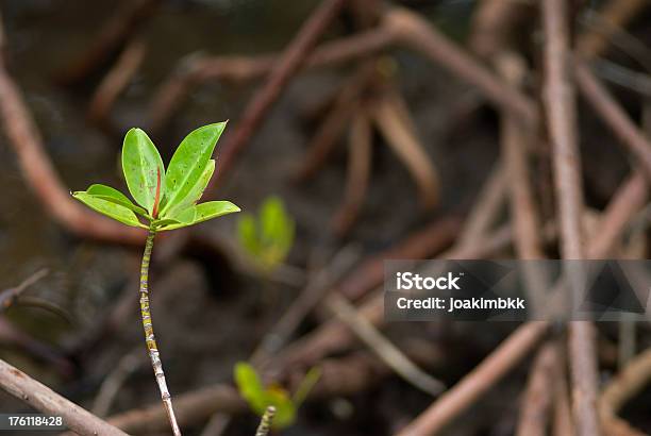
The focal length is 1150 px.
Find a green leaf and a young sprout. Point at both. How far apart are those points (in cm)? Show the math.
Green leaf: at (190, 163), depth ≈ 95.5 cm
Young sprout: at (272, 393), depth ≈ 140.3 cm
Difference in the image plane ≈ 26.3 cm
Depth difference = 140.3 - 95.5 = 44.8 cm
Straight-line distance = √(difference in the image plane² + depth difference²) = √(26.3² + 44.8²) = 51.9 cm
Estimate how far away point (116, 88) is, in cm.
199.6
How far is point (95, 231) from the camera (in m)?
1.61
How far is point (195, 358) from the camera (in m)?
1.66
